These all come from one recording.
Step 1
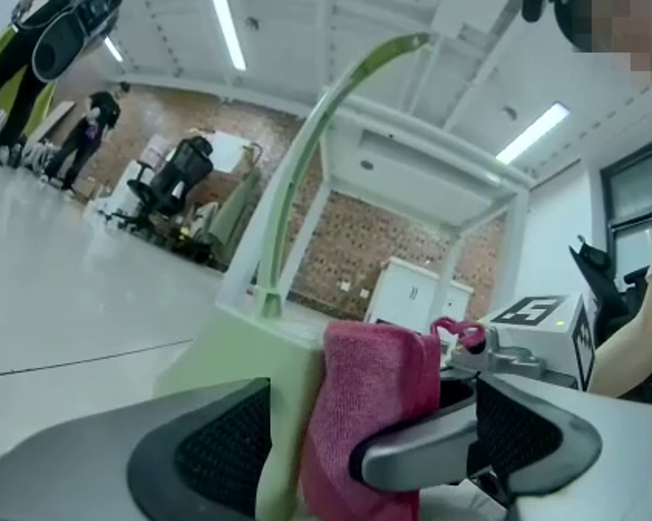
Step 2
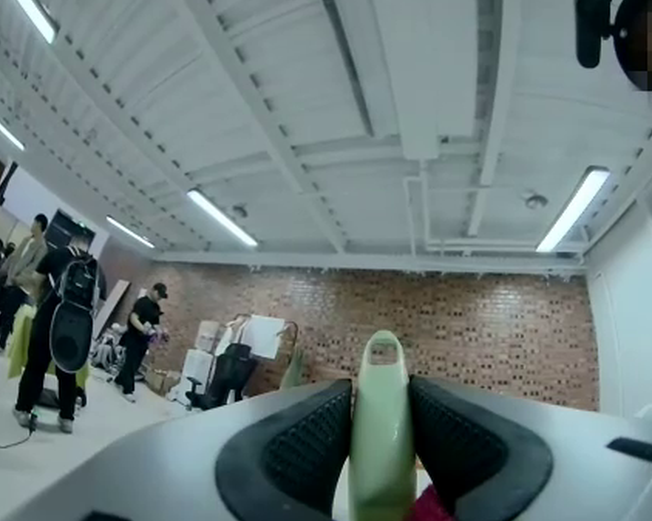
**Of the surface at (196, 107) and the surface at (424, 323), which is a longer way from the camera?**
The surface at (424, 323), I'd say.

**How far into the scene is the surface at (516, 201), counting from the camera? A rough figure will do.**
Roughly 1.9 m.

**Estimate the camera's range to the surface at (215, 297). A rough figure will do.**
Looks like 4.1 m.

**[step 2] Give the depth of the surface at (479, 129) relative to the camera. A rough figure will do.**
Depth: 1.4 m.

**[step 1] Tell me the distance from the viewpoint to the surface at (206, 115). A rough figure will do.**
It's about 3.3 m away.

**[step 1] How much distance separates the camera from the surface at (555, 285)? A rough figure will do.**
Approximately 1.8 m.

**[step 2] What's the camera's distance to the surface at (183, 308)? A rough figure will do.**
Approximately 4.4 m.

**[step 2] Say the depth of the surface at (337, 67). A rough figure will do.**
I'd say 1.4 m.

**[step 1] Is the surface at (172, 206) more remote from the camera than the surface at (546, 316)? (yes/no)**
yes

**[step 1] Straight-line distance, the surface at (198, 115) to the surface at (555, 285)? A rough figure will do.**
The distance is about 5.5 m.

